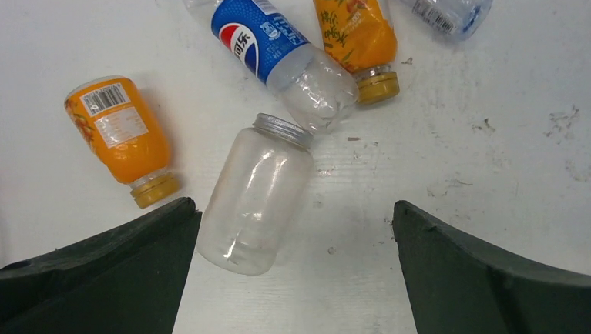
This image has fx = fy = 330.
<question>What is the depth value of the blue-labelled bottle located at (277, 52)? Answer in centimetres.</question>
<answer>Somewhere near 27.5 centimetres.</answer>
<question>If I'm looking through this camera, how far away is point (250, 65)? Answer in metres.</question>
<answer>0.291 metres, roughly.</answer>
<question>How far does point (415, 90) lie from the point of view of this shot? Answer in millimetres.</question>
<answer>I'd estimate 317 millimetres.</answer>
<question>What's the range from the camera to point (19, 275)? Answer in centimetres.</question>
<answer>Approximately 6.4 centimetres.</answer>
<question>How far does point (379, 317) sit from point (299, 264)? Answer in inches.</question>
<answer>Estimated: 3.5 inches.</answer>
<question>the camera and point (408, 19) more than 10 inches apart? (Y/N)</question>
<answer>Y</answer>
